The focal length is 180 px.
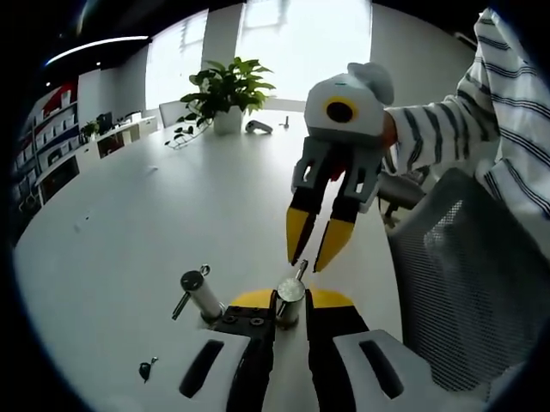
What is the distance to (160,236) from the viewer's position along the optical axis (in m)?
0.221

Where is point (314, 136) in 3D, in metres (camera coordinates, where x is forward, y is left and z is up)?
(0.177, -0.028, 0.076)

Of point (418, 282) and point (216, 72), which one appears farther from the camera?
point (216, 72)

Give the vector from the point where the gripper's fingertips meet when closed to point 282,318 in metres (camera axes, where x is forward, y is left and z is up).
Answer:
(0.019, 0.008, -0.032)

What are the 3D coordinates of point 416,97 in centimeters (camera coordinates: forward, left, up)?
(152.8, -161.3, 142.2)

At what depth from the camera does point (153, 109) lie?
2492 millimetres

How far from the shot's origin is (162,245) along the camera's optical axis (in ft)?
0.689

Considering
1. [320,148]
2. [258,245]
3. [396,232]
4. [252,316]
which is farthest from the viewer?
[396,232]

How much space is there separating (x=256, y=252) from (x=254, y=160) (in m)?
0.313

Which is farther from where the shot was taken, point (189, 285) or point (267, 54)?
point (267, 54)

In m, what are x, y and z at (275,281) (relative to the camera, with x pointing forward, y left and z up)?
(0.192, 0.014, -0.080)

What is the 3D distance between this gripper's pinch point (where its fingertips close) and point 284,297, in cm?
0.6

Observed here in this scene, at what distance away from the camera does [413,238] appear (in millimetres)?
228

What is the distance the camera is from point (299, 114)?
152.7 centimetres

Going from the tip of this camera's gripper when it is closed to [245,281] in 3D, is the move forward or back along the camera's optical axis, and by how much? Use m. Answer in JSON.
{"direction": "forward", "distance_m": 0.072}

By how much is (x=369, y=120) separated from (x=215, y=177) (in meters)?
0.338

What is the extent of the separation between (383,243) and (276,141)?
0.544 m

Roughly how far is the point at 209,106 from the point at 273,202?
576 mm

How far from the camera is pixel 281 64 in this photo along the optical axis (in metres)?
1.779

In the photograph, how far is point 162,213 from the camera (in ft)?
0.865

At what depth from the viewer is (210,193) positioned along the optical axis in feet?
1.065

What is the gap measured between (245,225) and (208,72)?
2.262 feet

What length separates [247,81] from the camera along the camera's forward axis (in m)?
0.605

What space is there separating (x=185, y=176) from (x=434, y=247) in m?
0.505

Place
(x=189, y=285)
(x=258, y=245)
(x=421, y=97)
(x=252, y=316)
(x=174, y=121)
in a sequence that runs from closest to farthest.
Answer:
1. (x=252, y=316)
2. (x=189, y=285)
3. (x=258, y=245)
4. (x=174, y=121)
5. (x=421, y=97)

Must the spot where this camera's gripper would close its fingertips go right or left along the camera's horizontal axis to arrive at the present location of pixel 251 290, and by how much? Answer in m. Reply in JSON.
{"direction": "left", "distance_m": 0.043}

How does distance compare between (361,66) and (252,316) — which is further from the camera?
(361,66)
